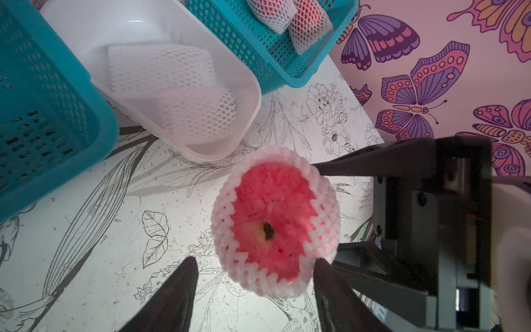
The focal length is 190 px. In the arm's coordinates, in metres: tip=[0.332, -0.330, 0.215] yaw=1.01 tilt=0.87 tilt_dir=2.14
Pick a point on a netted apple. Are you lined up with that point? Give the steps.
Netted apple: pixel (270, 218)
Going straight down, the gripper lands at: (254, 266)
Error right in the image ≈ 0.005 m
Error up in the image ≈ 0.022 m
Image right, in the arm's axes = (cos(yaw), sin(yaw)) = (cos(1.01), sin(1.01)) = (0.532, 0.847)
Image up, in the arm's axes = (-sin(yaw), cos(yaw)) = (-0.847, 0.532)
Move = error right · image right + error up · image up = 0.005 · (0.532, 0.847) + 0.022 · (-0.847, 0.532) = (-0.016, 0.016) m
Goal = tip + move = (0.332, -0.330) + (-0.016, 0.016) = (0.316, -0.314) m
Length of the move = √((-0.016)² + 0.016²) = 0.023 m
Lined up (within 0.02 m)? 0.023 ≥ 0.02, so no
